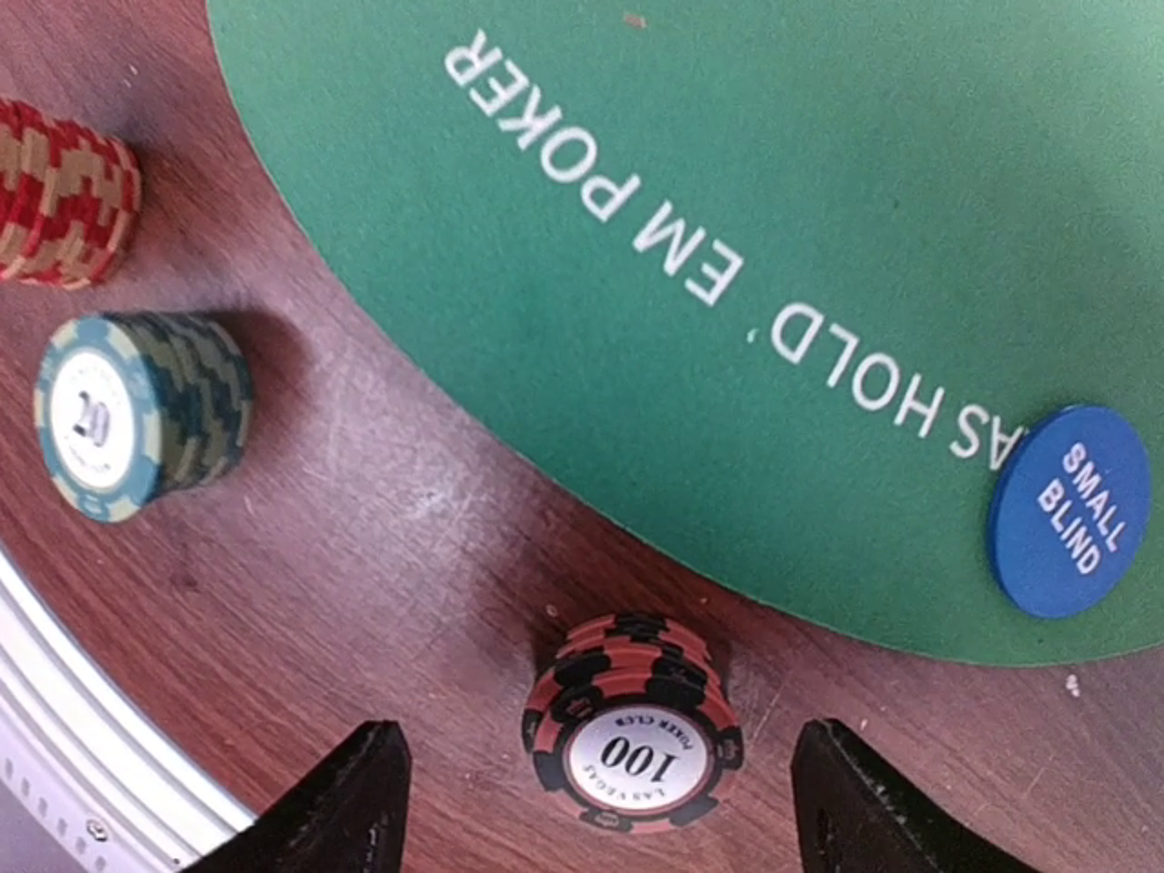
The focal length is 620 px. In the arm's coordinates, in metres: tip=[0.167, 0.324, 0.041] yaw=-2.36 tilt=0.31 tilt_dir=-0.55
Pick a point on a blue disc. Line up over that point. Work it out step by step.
Blue disc: at (1073, 495)
Where the gripper would land: (604, 733)
Offset right in the picture ≈ 0.101 m
Offset up in the picture ≈ 0.036 m
Picture right, in the arm's axes = (cos(yaw), sin(yaw)) = (cos(-2.36), sin(-2.36)) = (-0.710, -0.704)
Picture up, in the arm's axes = (-sin(yaw), cos(yaw)) = (0.704, -0.710)
Move = offset right × picture right + offset up × picture up = 0.101 × (-0.710, -0.704) + 0.036 × (0.704, -0.710) = (-0.046, -0.097) m
New position = tip + move = (0.167, 0.324) + (-0.046, -0.097) = (0.121, 0.227) m
Distance to move = √((-0.046)² + (-0.097)²) = 0.107 m
Lined up before moving (within 0.02 m)? 0.107 ≥ 0.02, so no
